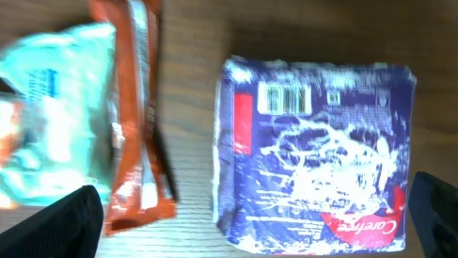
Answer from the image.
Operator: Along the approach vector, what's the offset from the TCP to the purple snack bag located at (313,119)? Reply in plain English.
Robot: Moving straight along its axis, the tool tip reaches the level of the purple snack bag after 9.2 cm.
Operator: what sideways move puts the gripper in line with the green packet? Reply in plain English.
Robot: The lateral shift required before the jaws line up with the green packet is 11.9 cm left.
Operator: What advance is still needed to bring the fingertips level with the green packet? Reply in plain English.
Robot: Only counting the approach direction, the green packet is forward of the fingertip plane by 10.4 cm.
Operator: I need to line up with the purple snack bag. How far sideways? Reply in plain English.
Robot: Seen from the wrist camera, the purple snack bag is offset from the fingertips by 4.0 cm right.
